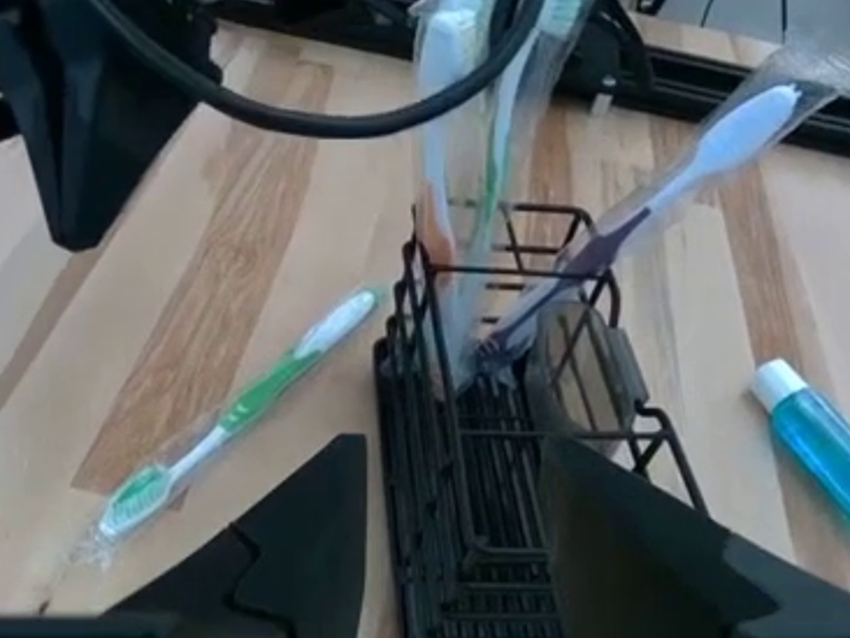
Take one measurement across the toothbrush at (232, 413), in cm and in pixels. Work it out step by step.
Real size ≈ 17.4 cm
Endpoints: (100, 534), (368, 290)
Size in the image = √((368 − 100)² + (534 − 290)²) = 362 px
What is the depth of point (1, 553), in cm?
28.4
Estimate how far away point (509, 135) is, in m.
0.249
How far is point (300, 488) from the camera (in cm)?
8.5
